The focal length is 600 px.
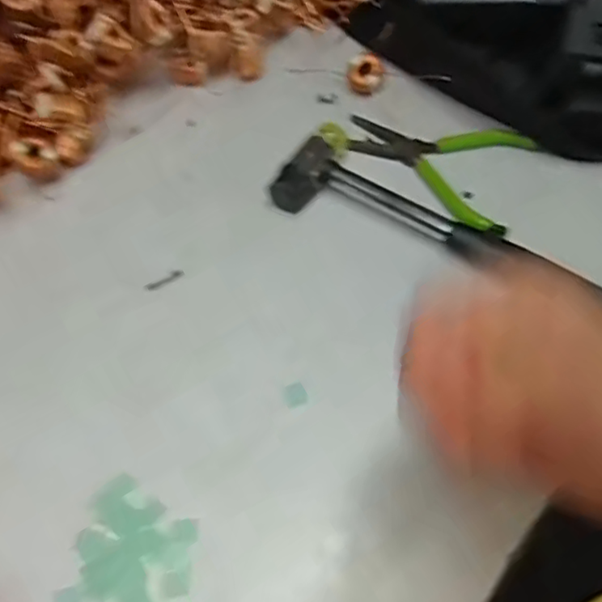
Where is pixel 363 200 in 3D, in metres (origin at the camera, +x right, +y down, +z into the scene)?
(0.036, -0.058, 0.345)

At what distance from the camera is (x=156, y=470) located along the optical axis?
0.930ft

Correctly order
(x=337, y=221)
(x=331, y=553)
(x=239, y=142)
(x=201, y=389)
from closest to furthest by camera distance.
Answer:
(x=331, y=553)
(x=201, y=389)
(x=337, y=221)
(x=239, y=142)

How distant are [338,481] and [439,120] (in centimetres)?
23.9

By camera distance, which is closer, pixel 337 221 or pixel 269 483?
pixel 269 483

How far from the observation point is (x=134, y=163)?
37.9 centimetres

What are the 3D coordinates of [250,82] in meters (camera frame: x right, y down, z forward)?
(-0.035, -0.152, 0.417)

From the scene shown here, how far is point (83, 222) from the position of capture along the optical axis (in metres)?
0.361

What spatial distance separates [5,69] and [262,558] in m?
0.301

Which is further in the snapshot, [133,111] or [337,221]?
[133,111]

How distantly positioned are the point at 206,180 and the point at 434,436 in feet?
0.769

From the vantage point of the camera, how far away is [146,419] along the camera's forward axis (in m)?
0.294

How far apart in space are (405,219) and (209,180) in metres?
0.122

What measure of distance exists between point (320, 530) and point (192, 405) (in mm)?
86

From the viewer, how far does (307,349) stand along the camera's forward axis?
30.6 centimetres

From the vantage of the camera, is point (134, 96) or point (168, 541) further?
point (134, 96)

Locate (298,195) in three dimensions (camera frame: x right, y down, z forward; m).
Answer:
(-0.001, -0.061, 0.349)

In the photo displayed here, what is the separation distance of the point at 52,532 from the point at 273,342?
0.134 m

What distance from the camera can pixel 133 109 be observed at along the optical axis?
40.3 cm

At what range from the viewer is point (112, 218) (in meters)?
0.361

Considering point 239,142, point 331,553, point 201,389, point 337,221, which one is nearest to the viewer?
point 331,553

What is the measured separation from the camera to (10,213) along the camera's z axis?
364mm

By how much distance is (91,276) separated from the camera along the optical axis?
13.61 inches
